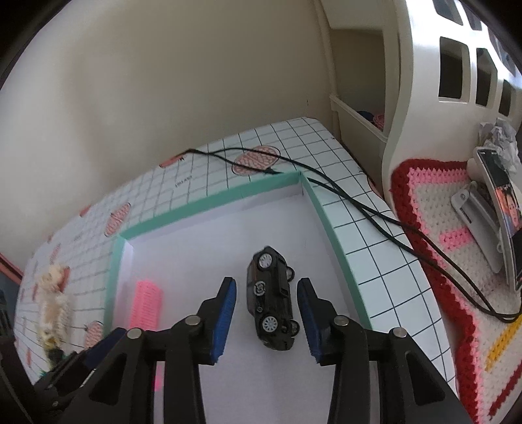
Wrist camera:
Input: In cm, what is the displacement from the camera's optical center to the black toy car? Use the axes x forward, y left, z up.
Output: (12.1, -0.3, -4.6)
Input: Where is the pink comb located with respect to the camera? Answer as x, y, z in cm, with axes x forward, y left, z up.
Output: (15.5, 10.7, -6.1)
